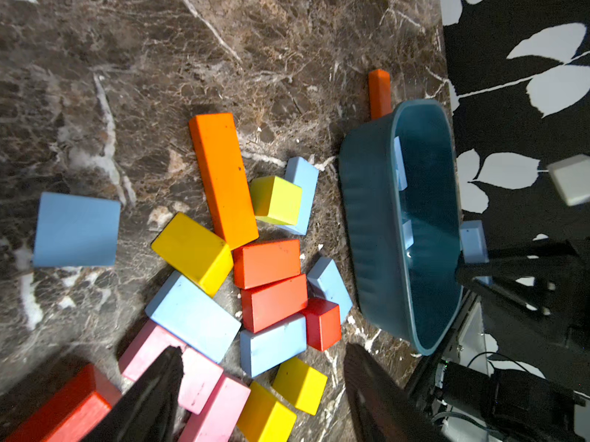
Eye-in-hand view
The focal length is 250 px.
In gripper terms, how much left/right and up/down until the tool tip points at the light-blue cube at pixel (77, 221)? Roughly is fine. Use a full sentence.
To face the light-blue cube at pixel (77, 221) head-on, the hand should translate 8 cm left and 4 cm up.

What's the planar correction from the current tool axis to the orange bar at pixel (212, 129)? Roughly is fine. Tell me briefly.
You'd move 3 cm left and 6 cm up.

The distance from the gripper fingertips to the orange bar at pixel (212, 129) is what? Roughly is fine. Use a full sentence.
The distance from the fingertips to the orange bar at pixel (212, 129) is 13 cm.

